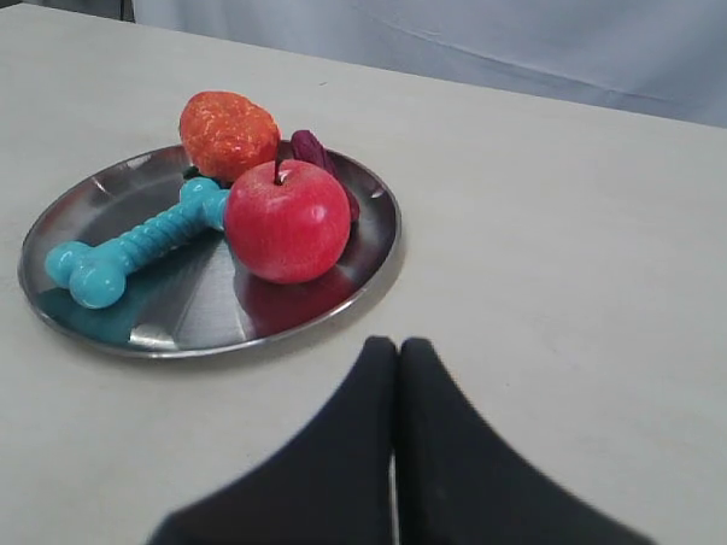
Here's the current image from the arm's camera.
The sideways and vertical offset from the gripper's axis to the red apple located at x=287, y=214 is 6 centimetres to the left and 4 centimetres down.
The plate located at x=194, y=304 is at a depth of 39 centimetres.
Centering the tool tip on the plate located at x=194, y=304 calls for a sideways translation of 12 centimetres to the left.
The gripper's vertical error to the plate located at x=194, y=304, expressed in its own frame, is 11 centimetres down.
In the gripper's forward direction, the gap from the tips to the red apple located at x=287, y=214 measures 25 centimetres.
